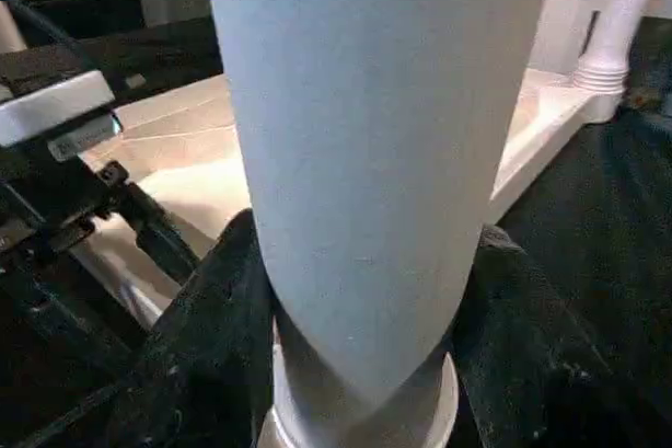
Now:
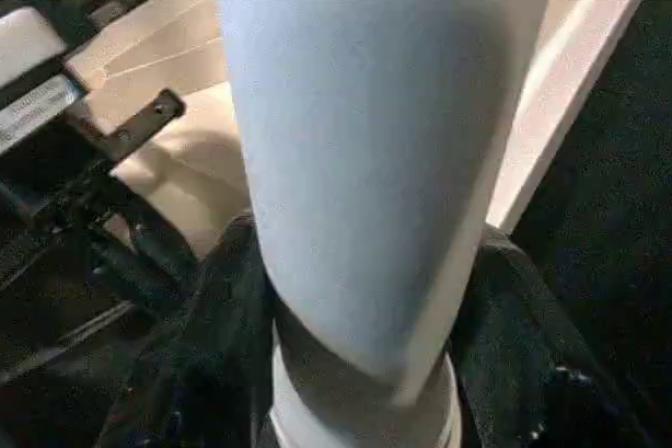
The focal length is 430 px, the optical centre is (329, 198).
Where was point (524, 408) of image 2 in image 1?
on the gripper
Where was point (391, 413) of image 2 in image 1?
on the gripper
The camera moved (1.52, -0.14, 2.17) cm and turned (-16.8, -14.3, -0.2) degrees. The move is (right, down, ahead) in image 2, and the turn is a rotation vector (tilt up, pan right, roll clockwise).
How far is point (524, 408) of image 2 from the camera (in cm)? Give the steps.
In image 1: it moves with the camera, so can't triangulate
Depth ≈ 6.0 cm
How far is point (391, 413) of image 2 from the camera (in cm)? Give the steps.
In image 1: it moves with the camera, so can't triangulate
Depth ≈ 8.5 cm
